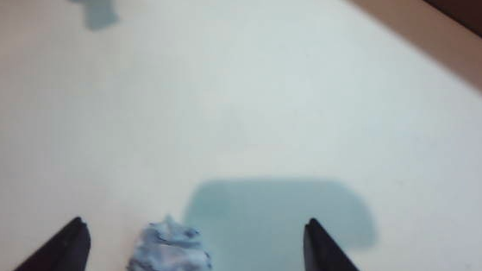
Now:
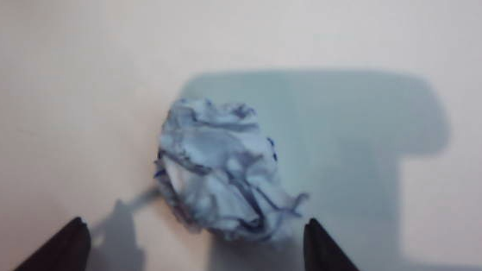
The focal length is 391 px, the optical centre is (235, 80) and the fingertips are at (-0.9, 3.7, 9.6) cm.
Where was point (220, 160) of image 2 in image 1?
[172, 267]
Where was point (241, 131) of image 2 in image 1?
[188, 247]
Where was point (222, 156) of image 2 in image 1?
[174, 265]
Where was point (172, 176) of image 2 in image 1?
out of view
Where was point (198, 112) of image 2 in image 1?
[161, 233]
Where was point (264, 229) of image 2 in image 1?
out of view
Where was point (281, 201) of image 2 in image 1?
out of view
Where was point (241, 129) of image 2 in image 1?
[189, 245]
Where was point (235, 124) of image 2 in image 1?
[185, 242]
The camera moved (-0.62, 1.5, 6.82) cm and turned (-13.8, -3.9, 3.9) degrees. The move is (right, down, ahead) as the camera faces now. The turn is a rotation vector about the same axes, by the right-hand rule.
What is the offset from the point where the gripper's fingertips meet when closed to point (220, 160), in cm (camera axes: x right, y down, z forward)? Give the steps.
Same point in image 1: (172, 267)
Lens distortion: small
Without the rotation = (172, 267) rotated by (13.8, 3.9, -3.9) degrees = (212, 163)
Disparity in x = 212 - 220 = -8 px, too small to triangulate
Depth by eye ≈ 10.1 cm
Right of the camera = (x - centre x) * depth / focal length = (220 - 235) * 10.1 / 391 = -0.4 cm
Down from the camera = (y - centre y) * depth / focal length = (160 - 80) * 10.1 / 391 = 2.1 cm
From the fingertips = (right, down, depth) - fingertips = (-0.4, 2.1, 10.1) - (-0.9, 3.7, 9.6) = (0.5, -1.6, 0.5) cm
Between the fingers? maybe
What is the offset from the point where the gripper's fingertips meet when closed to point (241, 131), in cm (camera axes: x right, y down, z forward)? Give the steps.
Same point in image 1: (188, 247)
Lens distortion: small
Without the rotation = (188, 247) rotated by (13.8, 3.9, -3.9) degrees = (225, 145)
Disparity in x = 225 - 241 = -16 px
Pixels from centre = 225 - 235 = -10 px
Depth = (focal length * move right - pixels from centre * move ahead) / disparity = (391 * (-0.62) - (-10) * 6.82) / (-16) = (-242.42 - (-68.2)) / (-16) = -174.22 / (-16) = 10.9 cm
Right of the camera = (x - centre x) * depth / focal length = (241 - 235) * 10.9 / 391 = 0.2 cm
Down from the camera = (y - centre y) * depth / focal length = (131 - 80) * 10.9 / 391 = 1.4 cm
From the fingertips = (right, down, depth) - fingertips = (0.2, 1.4, 10.9) - (-0.9, 3.7, 9.6) = (1.1, -2.3, 1.3) cm
Between the fingers? no
